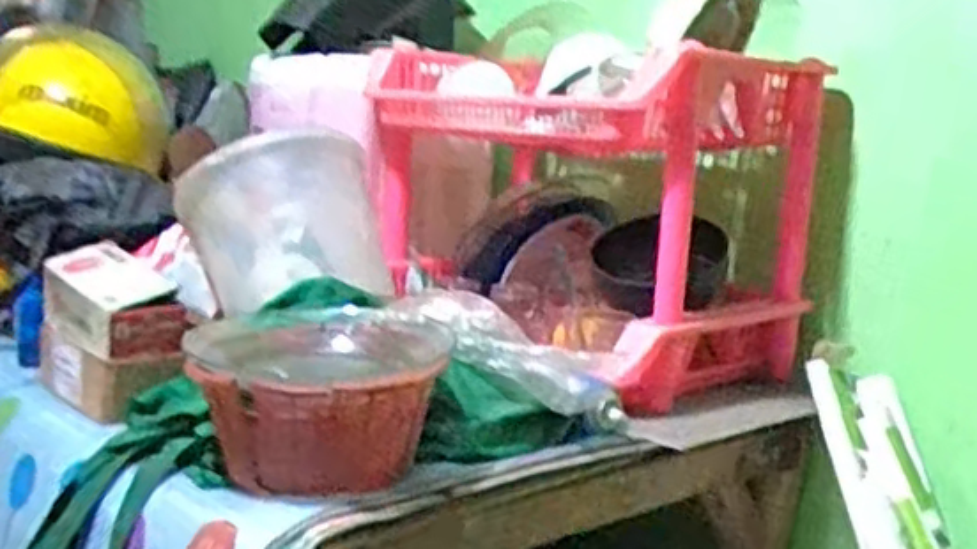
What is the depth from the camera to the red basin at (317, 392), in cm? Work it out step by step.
Edge pixels: (183, 363), (449, 361)
Real size parallel to the image plane ≈ 21.4 cm
Apparent size = √((449 - 183)² + (363 - 361)²) = 266 px
Focal length ≈ 1040 px
Depth = focal length × real size / apparent size = 1040 × 21.4 / 266 = 83.7 cm
